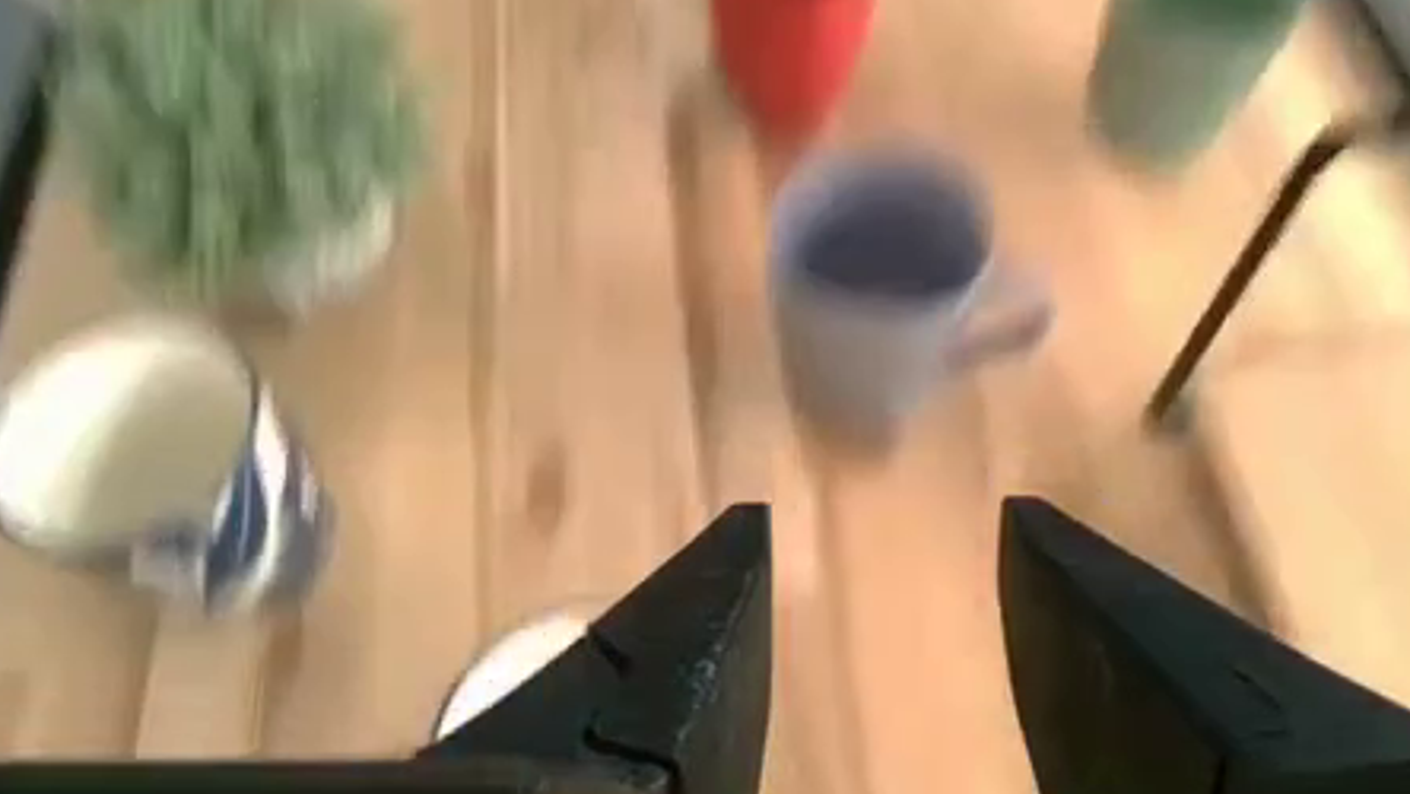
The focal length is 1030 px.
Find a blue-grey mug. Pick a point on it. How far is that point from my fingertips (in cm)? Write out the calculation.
Where the fingertips would meet: at (891, 543), depth ≈ 10.9 cm
Blue-grey mug: at (141, 458), depth ≈ 35.4 cm
Ahead = object depth − fingertip depth = 35.4 − 10.9 = 24.5 cm
Right of the fingertips ≈ -23.6 cm
Down from the fingertips ≈ 1.3 cm
Total distance = √(ahead² + right² + down²) = √(24.5² + (-23.6)² + 1.3²) = 34.0 cm
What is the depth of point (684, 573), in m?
0.08
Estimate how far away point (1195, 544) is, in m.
0.44
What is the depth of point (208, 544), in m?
0.33
